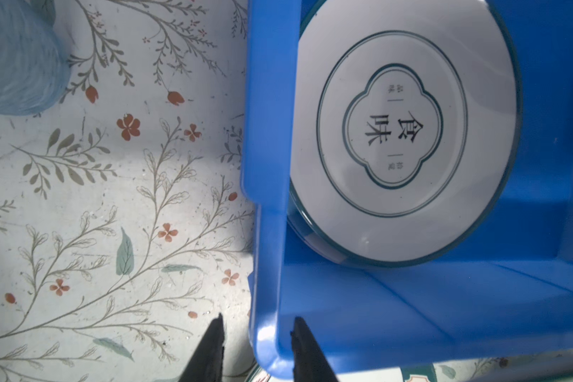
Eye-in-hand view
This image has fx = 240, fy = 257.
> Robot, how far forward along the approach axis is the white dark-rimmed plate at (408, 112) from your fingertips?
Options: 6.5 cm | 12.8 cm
12.8 cm
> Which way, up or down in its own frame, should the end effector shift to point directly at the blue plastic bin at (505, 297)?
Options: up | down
down
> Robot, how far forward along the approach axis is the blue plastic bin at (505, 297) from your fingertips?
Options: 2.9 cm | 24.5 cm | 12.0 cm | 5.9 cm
5.9 cm
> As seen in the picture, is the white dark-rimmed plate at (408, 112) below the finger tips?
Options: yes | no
no
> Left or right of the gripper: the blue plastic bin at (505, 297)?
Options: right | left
right
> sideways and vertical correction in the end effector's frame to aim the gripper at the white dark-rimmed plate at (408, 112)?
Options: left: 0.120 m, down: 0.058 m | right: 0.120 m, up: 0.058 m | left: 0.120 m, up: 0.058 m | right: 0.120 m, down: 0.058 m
right: 0.120 m, up: 0.058 m
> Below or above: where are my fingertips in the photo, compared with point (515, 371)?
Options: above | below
above
